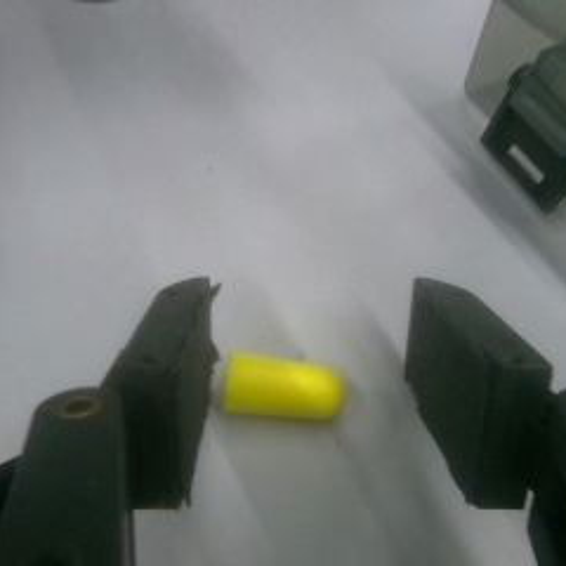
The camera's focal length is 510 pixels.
The longest measurement of the yellow capsule is around 24 millimetres.
To grasp the yellow capsule, the gripper must open about 11 millimetres.
In camera coordinates, the yellow capsule has a depth of 102 millimetres.
